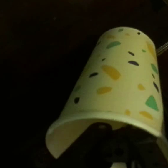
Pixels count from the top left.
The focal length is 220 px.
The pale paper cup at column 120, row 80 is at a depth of 14.3 cm.
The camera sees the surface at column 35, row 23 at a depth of 20.6 cm.
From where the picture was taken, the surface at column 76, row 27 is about 22.3 cm away.
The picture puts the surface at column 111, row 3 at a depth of 21.9 cm.
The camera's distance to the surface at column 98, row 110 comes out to 12.3 cm.
